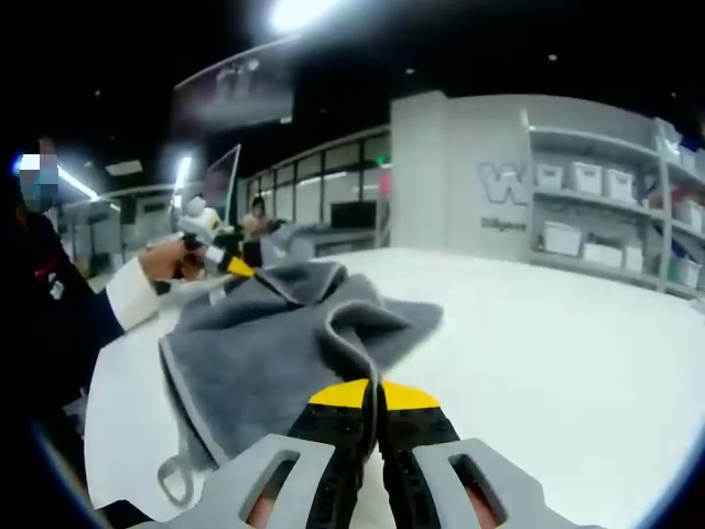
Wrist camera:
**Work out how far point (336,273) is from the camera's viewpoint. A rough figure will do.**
Approx. 32 centimeters.

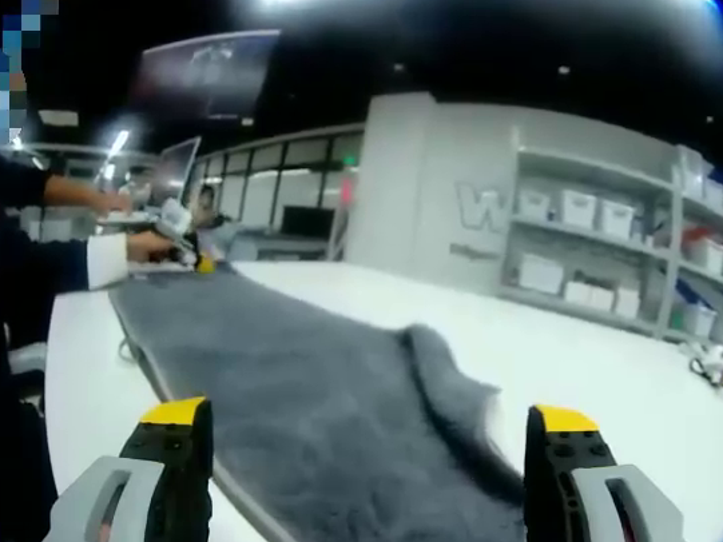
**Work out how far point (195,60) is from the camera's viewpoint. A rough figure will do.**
Approx. 61 centimeters.

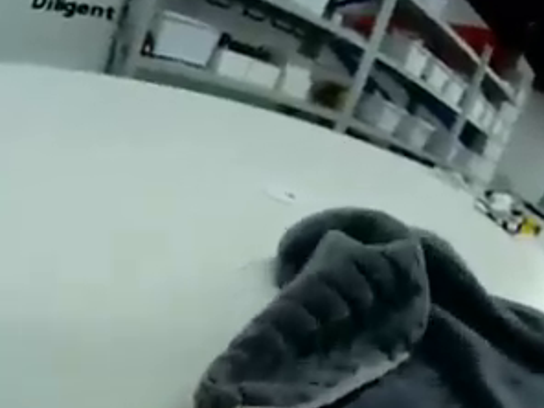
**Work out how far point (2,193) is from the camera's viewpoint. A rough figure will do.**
Approx. 24 centimeters.

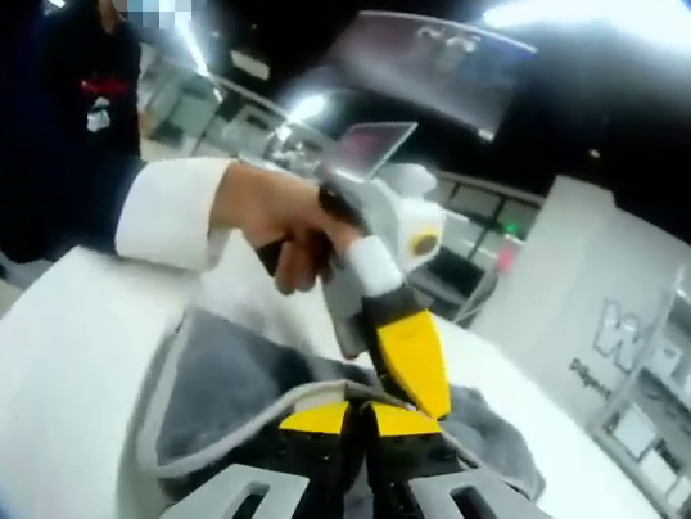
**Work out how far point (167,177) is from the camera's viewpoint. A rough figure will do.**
Approx. 18 centimeters.

